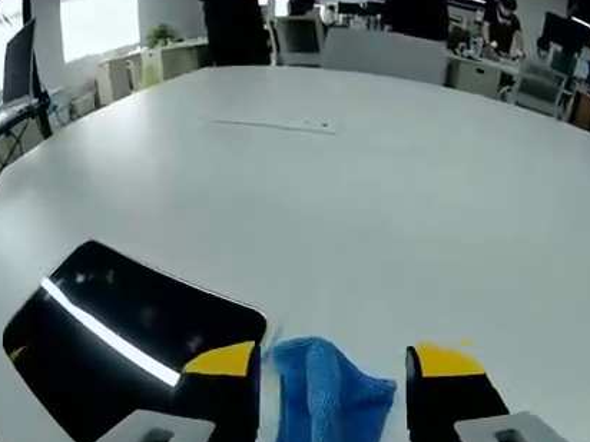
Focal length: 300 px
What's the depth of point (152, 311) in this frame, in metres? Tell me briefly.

Measured from the camera, point (152, 311) is 0.206 metres away.

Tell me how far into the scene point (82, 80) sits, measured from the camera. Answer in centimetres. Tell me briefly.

The distance between the lens and point (82, 80) is 335.3 centimetres.

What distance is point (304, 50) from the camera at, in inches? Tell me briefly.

The depth of point (304, 50) is 74.7 inches.

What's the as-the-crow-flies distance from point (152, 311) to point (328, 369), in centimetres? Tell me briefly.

Point (152, 311) and point (328, 369) sit about 14.0 centimetres from each other.

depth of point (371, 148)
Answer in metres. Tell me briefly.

The range from the camera to point (371, 148) is 0.432 metres.

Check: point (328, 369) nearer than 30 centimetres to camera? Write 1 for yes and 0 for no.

1

